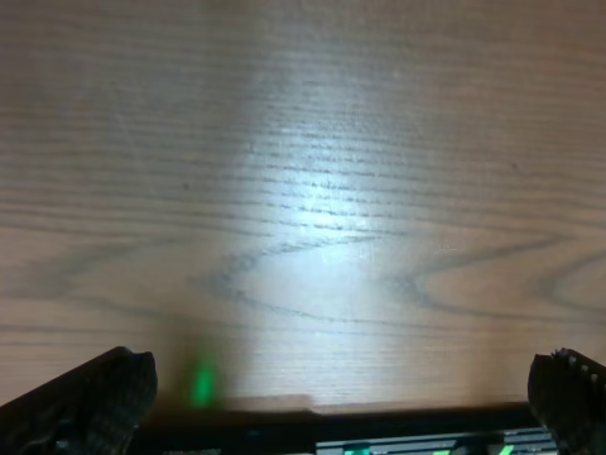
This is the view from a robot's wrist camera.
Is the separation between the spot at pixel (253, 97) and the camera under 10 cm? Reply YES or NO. NO
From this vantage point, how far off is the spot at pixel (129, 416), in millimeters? 96 mm
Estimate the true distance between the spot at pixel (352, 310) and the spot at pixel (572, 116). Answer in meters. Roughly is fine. 0.16 m
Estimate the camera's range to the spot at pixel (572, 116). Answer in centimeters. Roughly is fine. 18 cm
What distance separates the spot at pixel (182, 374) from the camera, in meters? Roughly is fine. 0.30 m
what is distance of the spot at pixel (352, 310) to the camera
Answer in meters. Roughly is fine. 0.26 m
